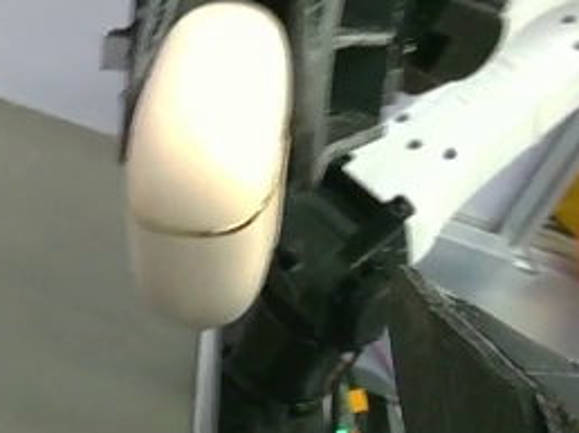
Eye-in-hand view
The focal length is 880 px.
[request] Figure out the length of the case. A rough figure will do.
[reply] 5 centimetres
